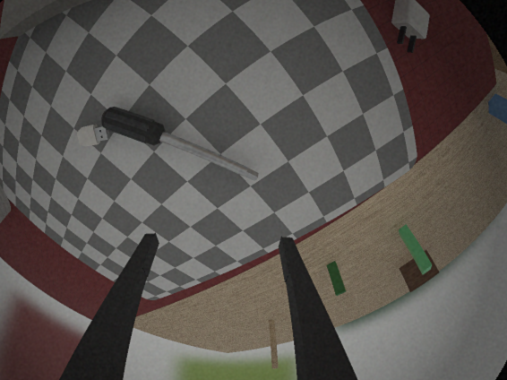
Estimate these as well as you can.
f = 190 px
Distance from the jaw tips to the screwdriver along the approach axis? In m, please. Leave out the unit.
0.04
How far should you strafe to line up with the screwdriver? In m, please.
0.04 left
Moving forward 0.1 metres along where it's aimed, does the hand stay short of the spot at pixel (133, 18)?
No.
